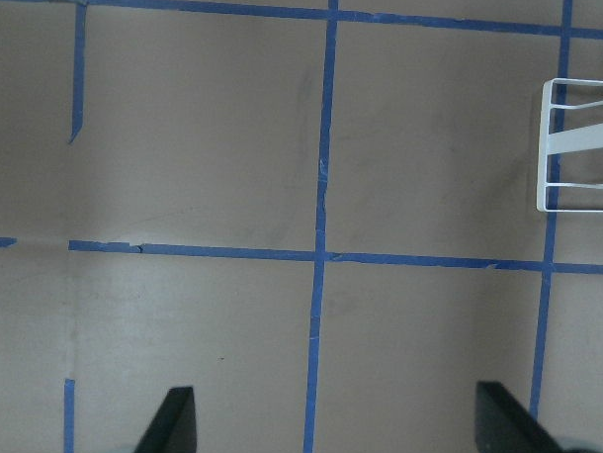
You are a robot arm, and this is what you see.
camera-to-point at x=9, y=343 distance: 459 mm
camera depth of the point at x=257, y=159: 459 mm
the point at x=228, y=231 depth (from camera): 462 mm
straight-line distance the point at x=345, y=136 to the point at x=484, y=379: 293 mm
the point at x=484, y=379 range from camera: 485 mm
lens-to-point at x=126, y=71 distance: 447 mm
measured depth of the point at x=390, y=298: 475 mm
